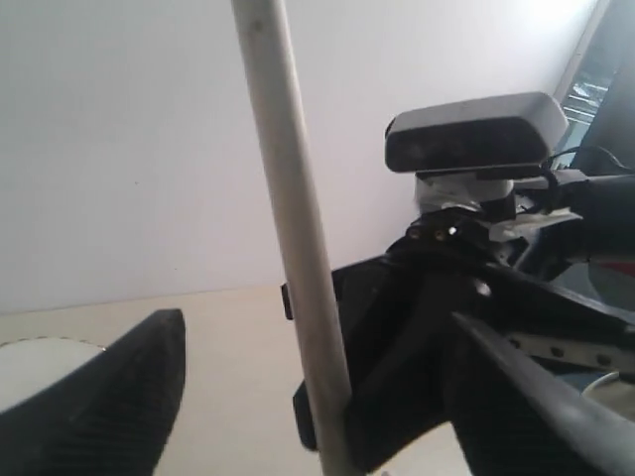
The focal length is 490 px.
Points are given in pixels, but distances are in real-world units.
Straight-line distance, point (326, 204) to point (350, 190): 58 mm.
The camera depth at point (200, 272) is 746 mm.
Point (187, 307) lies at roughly 747 mm from the camera.
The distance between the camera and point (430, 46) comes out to 831 mm.
